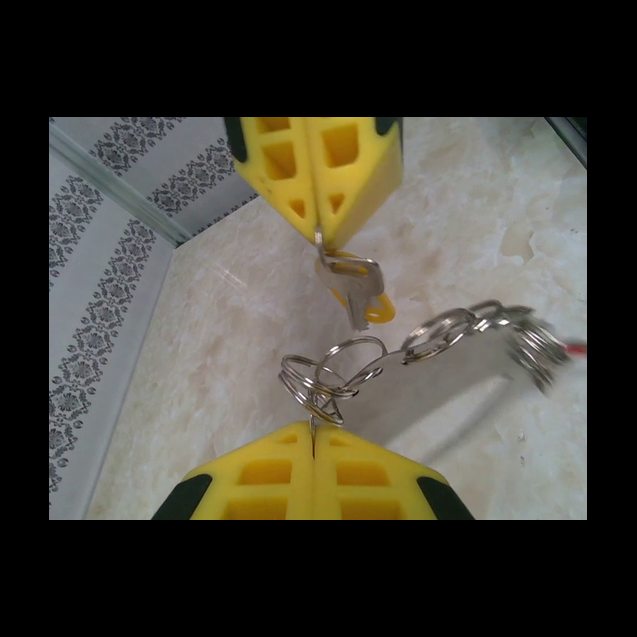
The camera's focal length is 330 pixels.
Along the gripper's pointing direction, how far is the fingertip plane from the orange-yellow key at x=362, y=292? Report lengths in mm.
48

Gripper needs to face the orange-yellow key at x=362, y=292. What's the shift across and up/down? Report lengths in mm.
right 18; up 27

